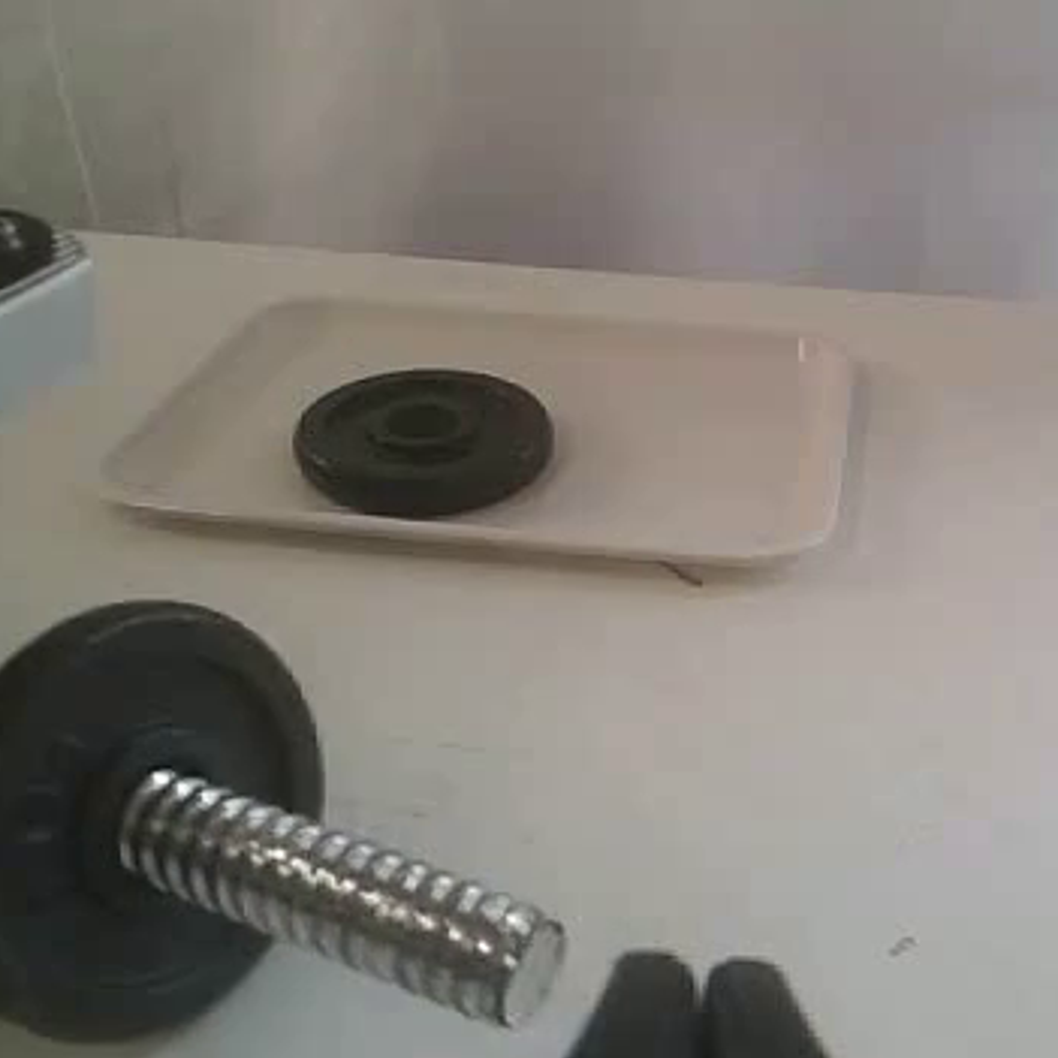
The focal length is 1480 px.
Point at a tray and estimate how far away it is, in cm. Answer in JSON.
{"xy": [779, 453], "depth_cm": 55.3}
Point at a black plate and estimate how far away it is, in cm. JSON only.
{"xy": [423, 444], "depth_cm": 52.7}
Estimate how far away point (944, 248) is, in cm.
70.5
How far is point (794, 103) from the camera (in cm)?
68.0
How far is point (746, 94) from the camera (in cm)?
68.1
